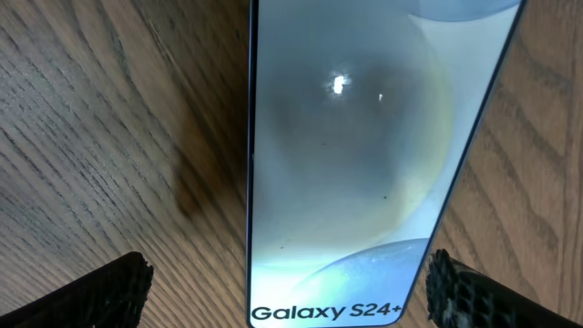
Tell me if the spot at (494, 170) is nearer to the camera than 0.2 m. Reply YES or NO.
YES

Give me the range from the camera to the spot at (225, 210). (in m)
roughly 0.114 m

How far back from the lens is the spot at (549, 101)? (in m)
roughly 0.109 m

Identify whichever of the spot at (424, 25) and the spot at (50, 271) lies farther from the camera.
the spot at (50, 271)

Estimate depth: the spot at (246, 256). (in m)
roughly 0.116 m

Does the spot at (194, 225) lie beyond 0.3 m of the camera? Reply YES or NO.
NO

The spot at (246, 256) from the spot at (225, 210), distance? (in m)
roughly 0.020 m

